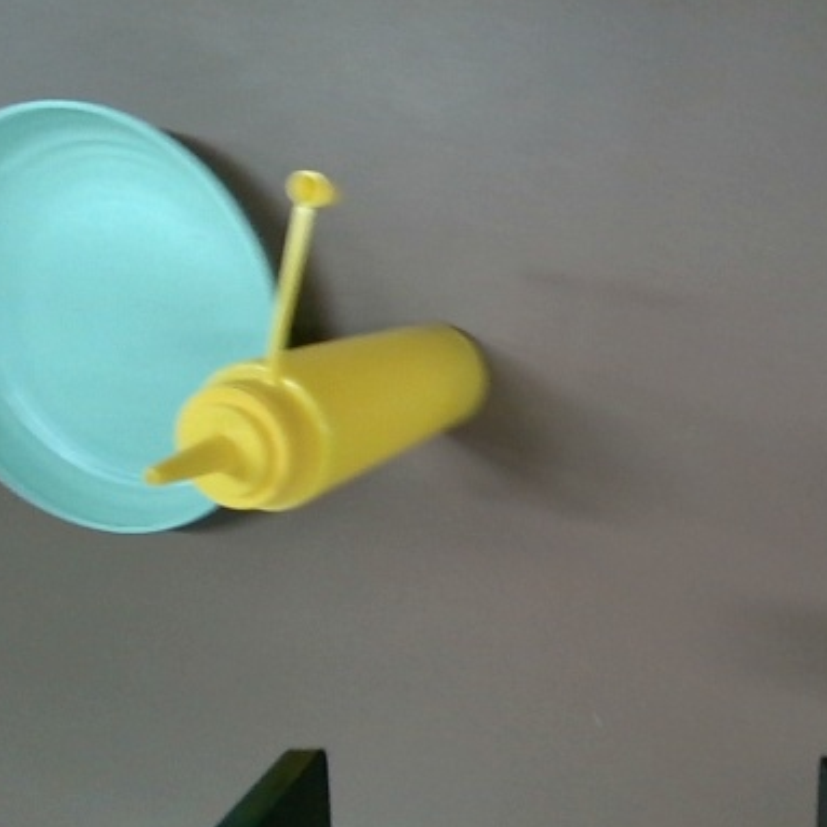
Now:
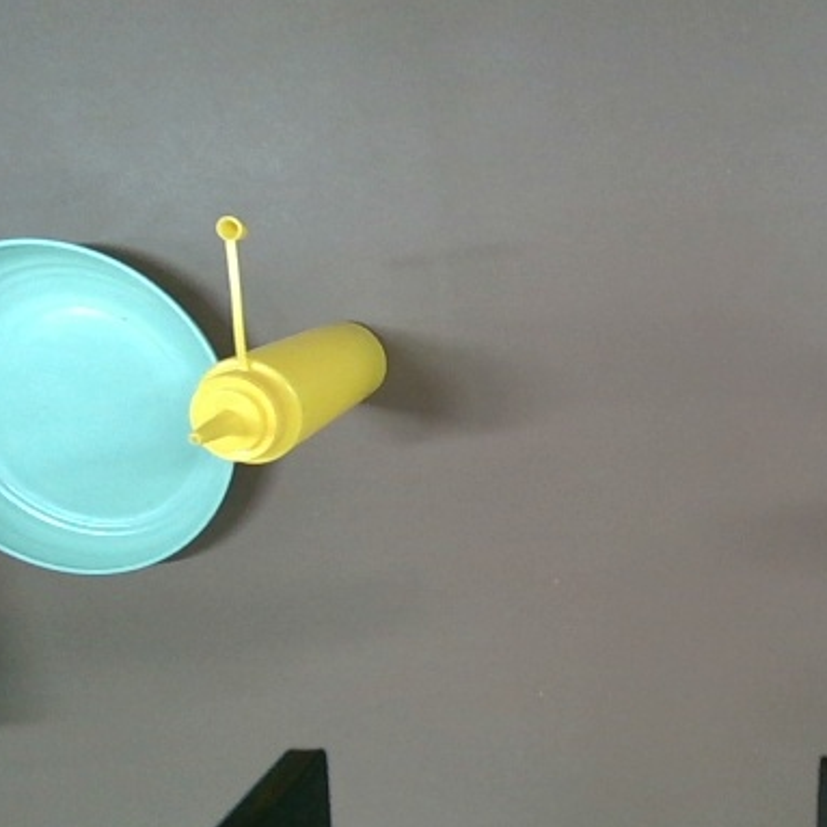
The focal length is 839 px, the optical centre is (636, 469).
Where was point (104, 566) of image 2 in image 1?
[83, 516]
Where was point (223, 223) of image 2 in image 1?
[299, 179]
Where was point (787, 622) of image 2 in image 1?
out of view
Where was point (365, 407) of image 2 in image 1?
[448, 439]
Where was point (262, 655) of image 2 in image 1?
[231, 671]
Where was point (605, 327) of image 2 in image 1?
[770, 441]
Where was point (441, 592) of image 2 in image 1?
[457, 681]
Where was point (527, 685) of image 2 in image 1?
[521, 823]
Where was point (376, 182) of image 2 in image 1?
[545, 168]
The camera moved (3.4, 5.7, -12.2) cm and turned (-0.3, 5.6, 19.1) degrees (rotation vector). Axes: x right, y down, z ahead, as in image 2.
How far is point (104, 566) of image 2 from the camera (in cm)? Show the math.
In image 1: (83, 516)
Lens distortion: small
Corrected for the turn = (83, 516) rotated by (0.3, -5.6, -19.1) degrees = (9, 720)
Disparity in y = 720 − 566 = 154 px
Pixels from centre = 720 − 469 = 251 px
Depth = (focal length × move down − pixels from centre × move ahead) ÷ disparity = (839 × 5.7 − 251 × (-12.2)) ÷ 154 = (4782.3 − (-3062.2)) ÷ 154 = 7844.5 ÷ 154 = 50.9 cm
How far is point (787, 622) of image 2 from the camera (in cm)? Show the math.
In image 1: out of view, so can't triangulate
Estimated depth ≈ 54.6 cm
